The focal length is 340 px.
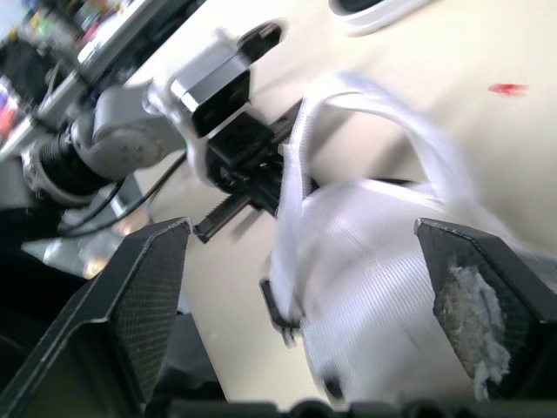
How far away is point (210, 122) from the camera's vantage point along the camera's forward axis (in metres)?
0.196

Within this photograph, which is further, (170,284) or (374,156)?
(374,156)

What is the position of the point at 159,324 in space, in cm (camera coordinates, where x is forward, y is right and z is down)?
(7.8, -2.8, 2.6)

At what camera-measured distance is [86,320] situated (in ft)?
0.189

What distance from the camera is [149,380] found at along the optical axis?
0.071m

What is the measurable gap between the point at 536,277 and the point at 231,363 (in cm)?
18.7

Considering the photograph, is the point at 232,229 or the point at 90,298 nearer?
the point at 90,298

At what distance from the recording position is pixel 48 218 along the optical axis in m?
0.300

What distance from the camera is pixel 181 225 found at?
0.099 m

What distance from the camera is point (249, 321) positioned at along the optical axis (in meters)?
0.219

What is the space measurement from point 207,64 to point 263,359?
167 millimetres

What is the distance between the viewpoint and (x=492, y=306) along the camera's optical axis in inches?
2.68

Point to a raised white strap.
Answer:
[305,175]

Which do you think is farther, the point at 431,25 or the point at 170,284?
the point at 431,25

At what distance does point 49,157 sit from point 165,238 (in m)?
0.255

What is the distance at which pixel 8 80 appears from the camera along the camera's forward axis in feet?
3.587

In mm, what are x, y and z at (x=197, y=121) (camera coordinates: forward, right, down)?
(183, -45, -48)
